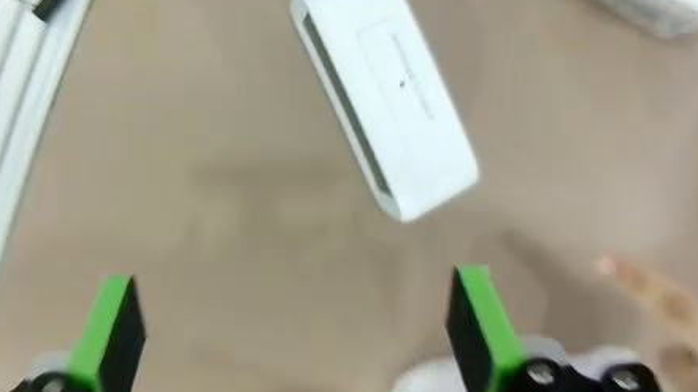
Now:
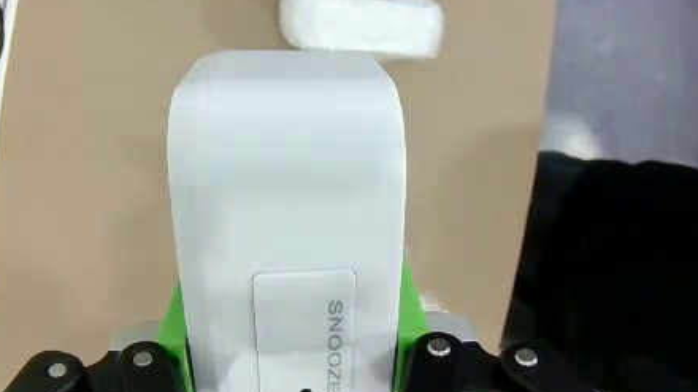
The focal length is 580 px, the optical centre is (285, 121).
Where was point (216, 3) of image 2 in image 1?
out of view
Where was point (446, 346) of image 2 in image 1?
on the gripper
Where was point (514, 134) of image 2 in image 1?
out of view
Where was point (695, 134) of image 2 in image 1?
out of view
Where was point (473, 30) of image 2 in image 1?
out of view
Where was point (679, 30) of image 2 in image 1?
out of view
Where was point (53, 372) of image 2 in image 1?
on the gripper
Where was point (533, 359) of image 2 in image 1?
on the gripper
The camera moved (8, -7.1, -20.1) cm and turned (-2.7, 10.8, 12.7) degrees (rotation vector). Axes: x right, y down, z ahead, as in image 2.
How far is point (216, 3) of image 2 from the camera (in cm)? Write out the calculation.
Same point in image 1: out of view, so can't triangulate
Depth ≈ 56.3 cm
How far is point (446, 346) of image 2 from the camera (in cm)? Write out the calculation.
Same point in image 1: it moves with the camera, so can't triangulate
Depth ≈ 11.8 cm
